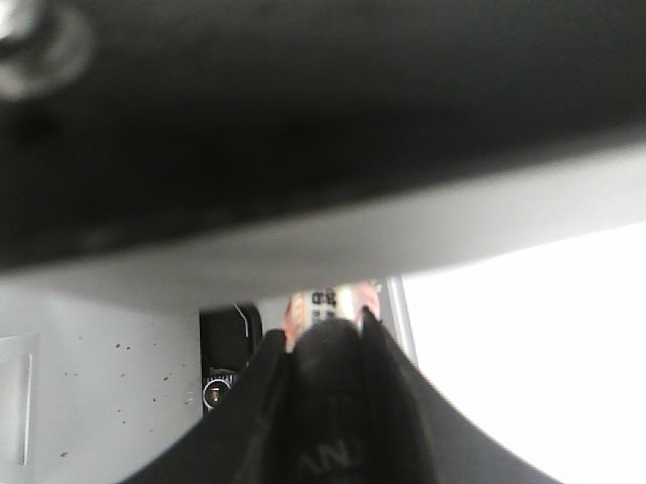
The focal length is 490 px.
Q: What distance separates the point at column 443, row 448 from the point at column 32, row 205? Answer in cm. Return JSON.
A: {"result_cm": 14.9}
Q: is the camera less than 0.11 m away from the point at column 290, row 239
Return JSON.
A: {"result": true}
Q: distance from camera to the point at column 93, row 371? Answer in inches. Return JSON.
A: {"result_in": 21.9}
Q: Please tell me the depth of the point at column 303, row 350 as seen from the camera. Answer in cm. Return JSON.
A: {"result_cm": 9.9}
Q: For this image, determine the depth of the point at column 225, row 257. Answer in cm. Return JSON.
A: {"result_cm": 10.1}
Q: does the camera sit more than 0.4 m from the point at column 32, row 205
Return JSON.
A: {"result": false}
